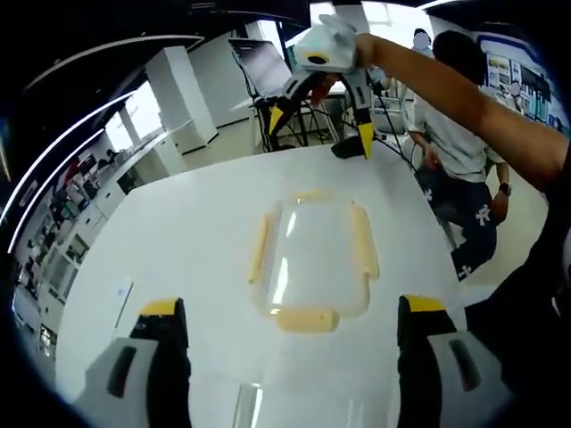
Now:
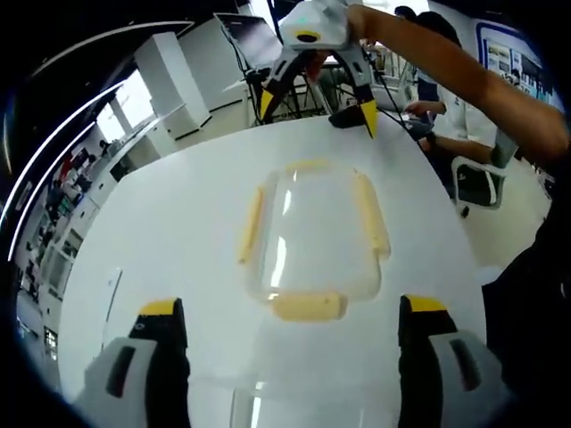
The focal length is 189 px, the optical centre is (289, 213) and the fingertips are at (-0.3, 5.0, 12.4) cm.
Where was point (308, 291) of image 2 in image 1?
[307, 308]
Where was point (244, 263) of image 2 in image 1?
[252, 283]
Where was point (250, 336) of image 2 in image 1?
[254, 344]
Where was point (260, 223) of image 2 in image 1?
[267, 248]
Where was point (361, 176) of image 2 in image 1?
[358, 207]
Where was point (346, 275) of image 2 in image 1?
[339, 295]
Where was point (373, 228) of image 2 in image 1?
[365, 255]
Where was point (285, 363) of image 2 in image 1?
[284, 368]
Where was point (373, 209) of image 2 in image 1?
[366, 238]
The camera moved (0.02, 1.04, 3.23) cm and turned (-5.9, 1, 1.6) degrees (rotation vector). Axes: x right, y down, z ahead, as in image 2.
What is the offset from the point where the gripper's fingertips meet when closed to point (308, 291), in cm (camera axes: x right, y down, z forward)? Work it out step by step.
Match in image 1: (307, 308)
Lens distortion: small
With the camera's turn undone = (307, 308) rotated by (5.9, -1, -1.6) degrees = (305, 284)
Disparity in y = 284 − 291 = -7 px, too small to triangulate
Depth ≈ 17.0 cm
Right of the camera ≈ 1.8 cm
Down from the camera ≈ 7.6 cm
Offset = (right, down, depth) − fingertips = (1.8, 7.6, 17.0) − (-0.3, 5.0, 12.4) = (2.1, 2.6, 4.6) cm
Would the fingertips close on that exact spot? no
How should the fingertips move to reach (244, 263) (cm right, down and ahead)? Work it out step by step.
Match in image 1: (252, 283)
Lens distortion: small
With the camera's turn undone = (252, 283) rotated by (5.9, -1, -1.6) degrees = (251, 263)
Disparity in x = 251 − 244 = 7 px, too small to triangulate
Depth ≈ 20.5 cm
Right of the camera ≈ -5.2 cm
Down from the camera ≈ 5.7 cm
Offset = (right, down, depth) − fingertips = (-5.2, 5.7, 20.5) − (-0.3, 5.0, 12.4) = (-4.9, 0.7, 8.1) cm
Would the fingertips close on that exact spot? no
